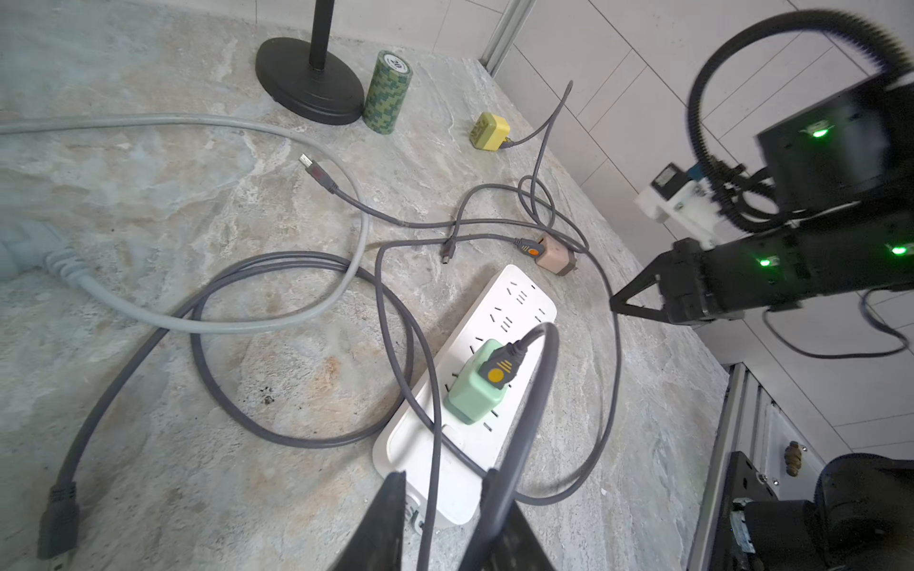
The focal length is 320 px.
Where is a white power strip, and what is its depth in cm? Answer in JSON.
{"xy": [512, 306], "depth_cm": 30.0}
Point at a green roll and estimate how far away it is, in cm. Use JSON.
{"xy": [392, 76], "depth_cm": 33.1}
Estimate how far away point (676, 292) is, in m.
0.297
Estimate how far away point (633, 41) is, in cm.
51.3
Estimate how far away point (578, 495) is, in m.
0.273
